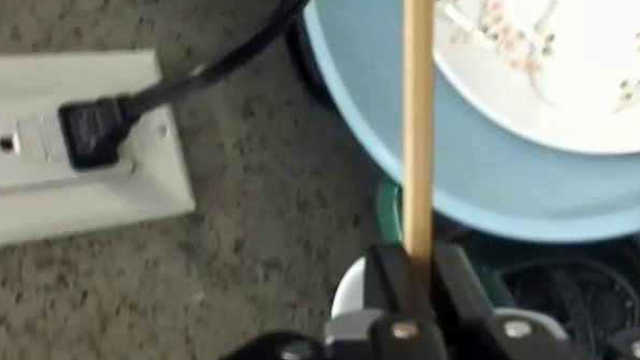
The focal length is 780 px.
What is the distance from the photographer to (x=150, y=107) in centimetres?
25.4

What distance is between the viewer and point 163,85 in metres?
0.250

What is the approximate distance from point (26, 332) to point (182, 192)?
8.2cm

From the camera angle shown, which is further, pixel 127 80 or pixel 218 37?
pixel 218 37

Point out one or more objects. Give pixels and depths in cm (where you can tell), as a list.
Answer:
- thin wooden chopstick (416, 53)
- bowl (554, 200): 26.3 cm
- white floral dish (617, 117): 25.7 cm
- plugged cord (232, 56)

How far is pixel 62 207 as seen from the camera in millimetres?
280

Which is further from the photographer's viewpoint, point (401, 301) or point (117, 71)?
point (117, 71)

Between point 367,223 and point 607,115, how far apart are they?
136 millimetres

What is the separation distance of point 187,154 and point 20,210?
0.074 meters

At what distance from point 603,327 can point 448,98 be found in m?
0.106

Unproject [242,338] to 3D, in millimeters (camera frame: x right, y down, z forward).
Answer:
(-32, 65, 316)

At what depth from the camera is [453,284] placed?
0.151 meters

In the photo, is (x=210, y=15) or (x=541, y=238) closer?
(x=541, y=238)

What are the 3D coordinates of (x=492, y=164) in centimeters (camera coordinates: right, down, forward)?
(6.3, -0.5, 29.1)

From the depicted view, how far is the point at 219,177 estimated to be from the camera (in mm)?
327

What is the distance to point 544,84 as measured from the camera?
280 millimetres

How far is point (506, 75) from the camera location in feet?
0.957

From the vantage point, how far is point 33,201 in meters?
0.274
